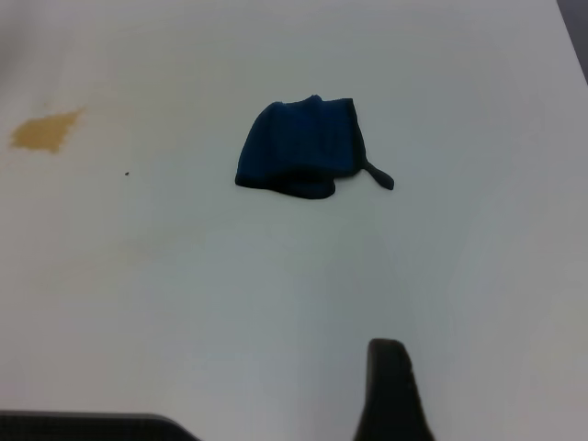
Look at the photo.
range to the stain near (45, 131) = 0.62 metres.
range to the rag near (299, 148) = 0.59 metres.
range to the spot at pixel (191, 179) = 0.59 metres.
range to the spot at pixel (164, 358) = 0.48 metres.
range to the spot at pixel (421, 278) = 0.53 metres.
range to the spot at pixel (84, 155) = 0.60 metres.
